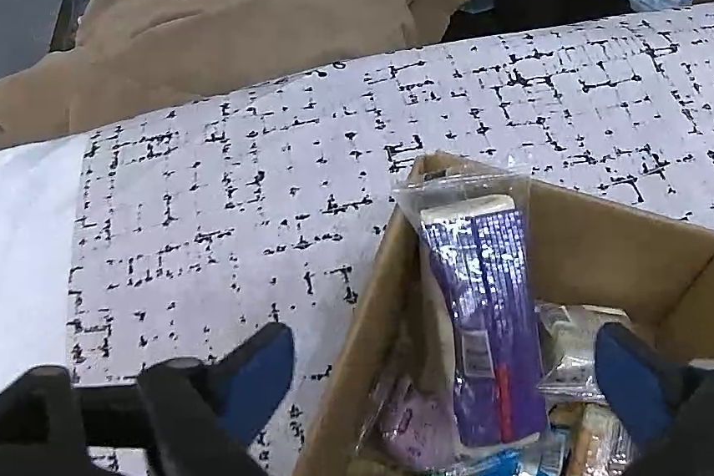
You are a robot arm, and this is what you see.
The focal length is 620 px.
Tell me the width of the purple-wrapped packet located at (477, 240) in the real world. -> 36 millimeters.
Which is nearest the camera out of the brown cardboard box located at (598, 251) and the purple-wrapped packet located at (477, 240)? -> The purple-wrapped packet.
